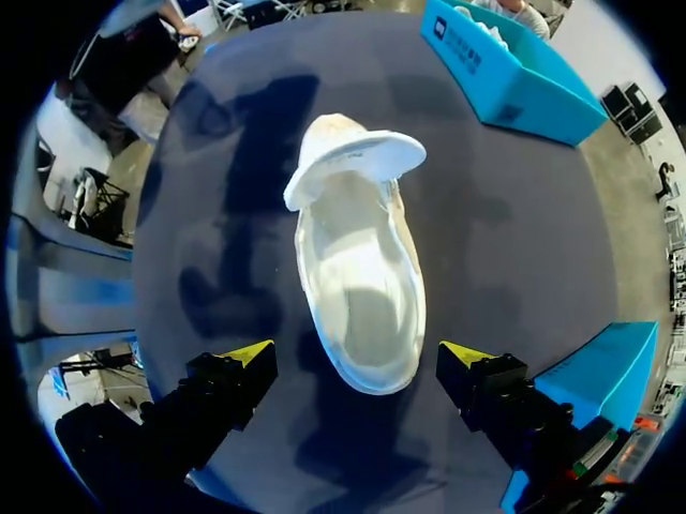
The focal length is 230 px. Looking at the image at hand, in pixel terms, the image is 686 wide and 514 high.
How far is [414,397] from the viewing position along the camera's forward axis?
0.754ft

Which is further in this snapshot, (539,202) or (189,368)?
(539,202)

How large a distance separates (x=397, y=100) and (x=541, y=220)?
29.4 cm

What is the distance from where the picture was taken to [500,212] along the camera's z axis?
0.259 m

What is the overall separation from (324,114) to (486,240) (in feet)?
0.951

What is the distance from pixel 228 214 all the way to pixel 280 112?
18.2 cm

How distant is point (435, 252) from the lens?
0.253m

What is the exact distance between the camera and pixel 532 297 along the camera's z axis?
0.243 m

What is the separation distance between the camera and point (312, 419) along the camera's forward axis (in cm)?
22.7

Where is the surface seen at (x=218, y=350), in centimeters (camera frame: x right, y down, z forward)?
(-18.3, 11.4, 23.8)

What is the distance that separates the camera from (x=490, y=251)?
0.252 m

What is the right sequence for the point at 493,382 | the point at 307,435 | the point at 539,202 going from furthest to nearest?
the point at 539,202 → the point at 307,435 → the point at 493,382

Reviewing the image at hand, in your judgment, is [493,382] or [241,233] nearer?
[493,382]

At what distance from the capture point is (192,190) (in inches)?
10.60

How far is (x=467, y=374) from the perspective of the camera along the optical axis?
7.3 cm

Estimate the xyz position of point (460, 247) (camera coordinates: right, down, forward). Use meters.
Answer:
(0.124, -0.019, 0.253)

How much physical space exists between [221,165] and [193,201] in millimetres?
70

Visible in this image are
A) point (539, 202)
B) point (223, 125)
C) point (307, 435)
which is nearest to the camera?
point (307, 435)

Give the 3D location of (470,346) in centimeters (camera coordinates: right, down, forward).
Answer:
(13.6, 10.1, 23.7)

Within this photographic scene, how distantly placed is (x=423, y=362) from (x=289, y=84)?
482mm

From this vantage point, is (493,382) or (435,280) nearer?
(493,382)

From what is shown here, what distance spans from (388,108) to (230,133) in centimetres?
25.5

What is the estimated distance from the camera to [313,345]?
240mm
